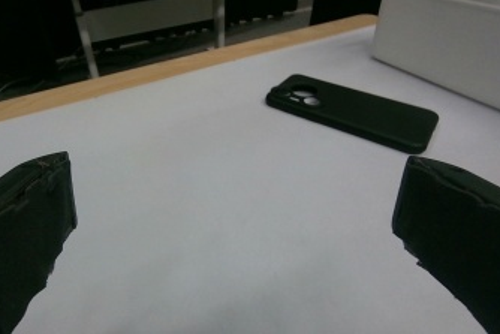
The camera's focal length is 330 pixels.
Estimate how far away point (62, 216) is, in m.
0.081
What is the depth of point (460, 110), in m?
0.348
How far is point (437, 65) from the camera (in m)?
0.377
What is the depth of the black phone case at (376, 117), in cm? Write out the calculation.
Physical size ≈ 15.6 cm
Endpoints: (281, 85), (430, 135)
Size in pixels = √((430 − 281)² + (135 − 85)²) = 157 px
Distance = focal length × physical size ÷ size in pixels = 330 × 15.6 ÷ 157 = 32.8 cm
